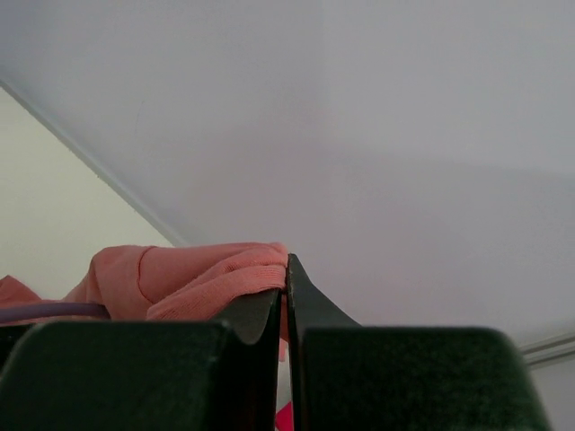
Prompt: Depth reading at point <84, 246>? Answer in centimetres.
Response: about 60.3 centimeters

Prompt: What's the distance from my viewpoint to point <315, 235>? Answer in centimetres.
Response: about 66.4 centimeters

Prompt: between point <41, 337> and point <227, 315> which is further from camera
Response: point <227, 315>

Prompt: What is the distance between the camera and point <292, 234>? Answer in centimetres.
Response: about 67.6 centimeters

